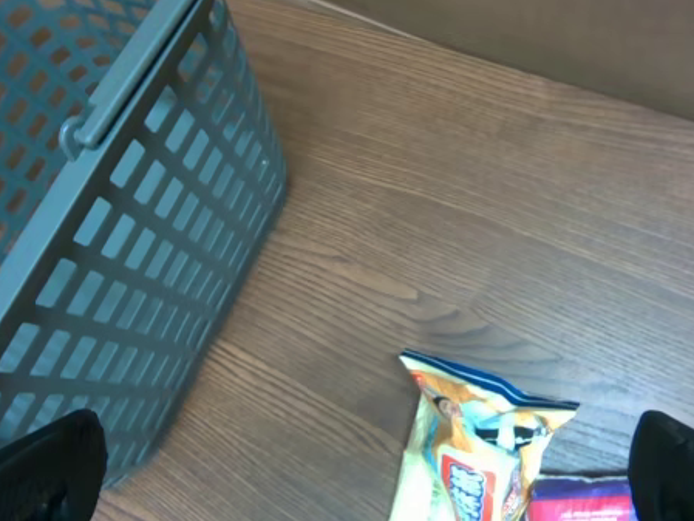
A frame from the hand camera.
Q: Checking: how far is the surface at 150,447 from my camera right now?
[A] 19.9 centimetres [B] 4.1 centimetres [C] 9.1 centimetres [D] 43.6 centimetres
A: [D]
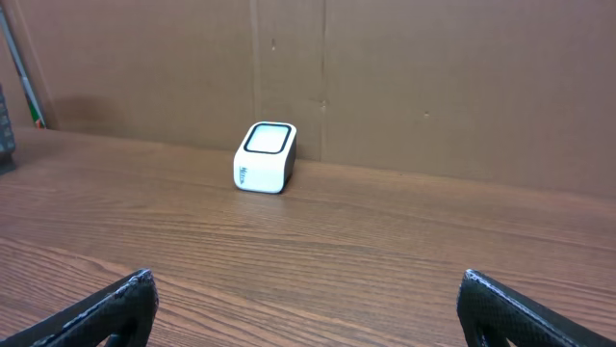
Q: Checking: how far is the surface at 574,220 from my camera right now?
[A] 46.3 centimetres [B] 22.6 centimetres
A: [A]
